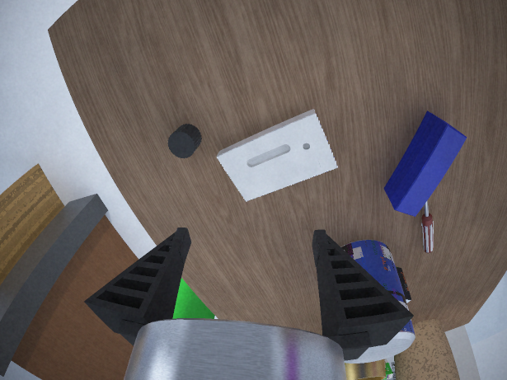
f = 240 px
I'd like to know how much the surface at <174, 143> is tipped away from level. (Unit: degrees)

0 degrees

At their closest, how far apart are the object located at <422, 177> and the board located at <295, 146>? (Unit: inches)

2.1 inches

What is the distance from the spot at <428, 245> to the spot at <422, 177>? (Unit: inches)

4.5 inches

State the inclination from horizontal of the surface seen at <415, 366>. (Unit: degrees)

87 degrees

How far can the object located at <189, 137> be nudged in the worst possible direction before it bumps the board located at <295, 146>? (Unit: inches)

0.7 inches

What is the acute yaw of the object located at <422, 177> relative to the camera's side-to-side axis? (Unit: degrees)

75 degrees

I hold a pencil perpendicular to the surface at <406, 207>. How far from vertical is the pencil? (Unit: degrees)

0 degrees

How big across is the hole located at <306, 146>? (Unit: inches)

0.2 inches

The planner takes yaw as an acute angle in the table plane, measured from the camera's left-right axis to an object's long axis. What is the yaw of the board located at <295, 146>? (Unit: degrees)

29 degrees

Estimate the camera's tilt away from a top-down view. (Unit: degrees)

36 degrees

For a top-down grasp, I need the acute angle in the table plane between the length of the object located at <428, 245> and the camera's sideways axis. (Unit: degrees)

60 degrees

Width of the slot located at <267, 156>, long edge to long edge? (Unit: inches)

0.3 inches

